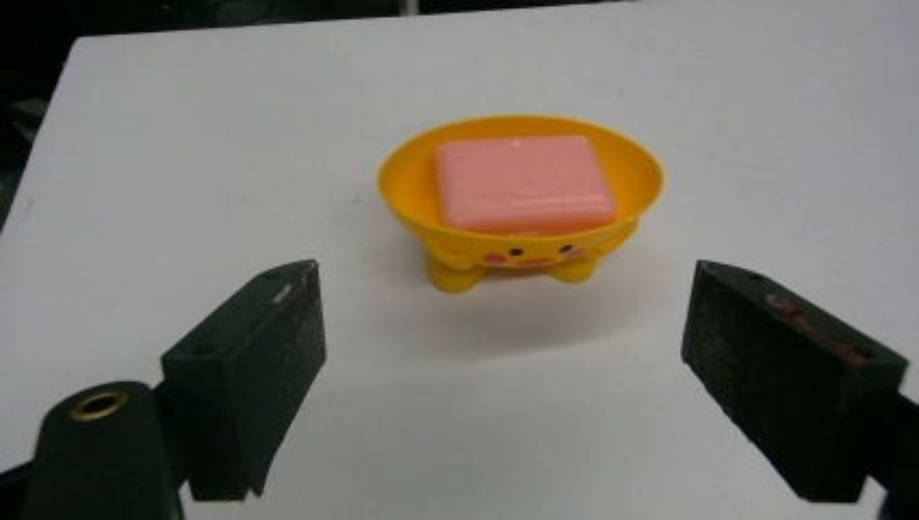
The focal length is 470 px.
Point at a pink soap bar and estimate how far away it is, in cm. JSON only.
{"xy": [521, 185], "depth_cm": 20.5}
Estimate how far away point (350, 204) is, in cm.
26.4
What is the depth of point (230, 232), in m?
0.25
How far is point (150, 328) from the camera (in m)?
0.21
